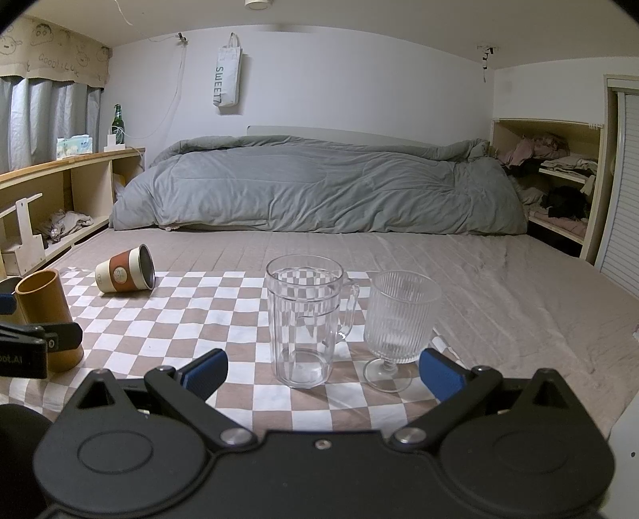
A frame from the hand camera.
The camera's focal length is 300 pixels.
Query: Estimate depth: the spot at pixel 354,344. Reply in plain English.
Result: It's about 15.2 inches away.
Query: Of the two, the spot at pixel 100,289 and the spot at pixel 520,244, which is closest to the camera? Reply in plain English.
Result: The spot at pixel 100,289, I think.
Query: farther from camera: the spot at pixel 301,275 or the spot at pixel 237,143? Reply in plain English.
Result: The spot at pixel 237,143 is deeper.
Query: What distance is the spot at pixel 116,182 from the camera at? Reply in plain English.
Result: Somewhere near 44.3 inches.
